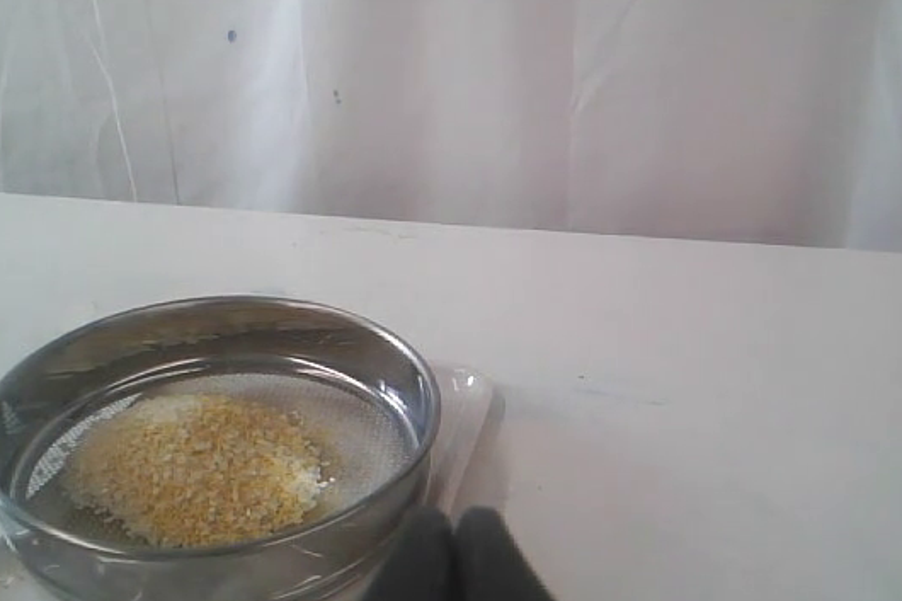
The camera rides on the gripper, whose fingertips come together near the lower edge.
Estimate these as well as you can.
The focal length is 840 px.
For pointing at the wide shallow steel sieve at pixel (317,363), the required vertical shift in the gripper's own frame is down.
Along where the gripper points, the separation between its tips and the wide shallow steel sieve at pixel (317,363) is 0.336 meters.
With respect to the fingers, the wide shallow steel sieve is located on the left.
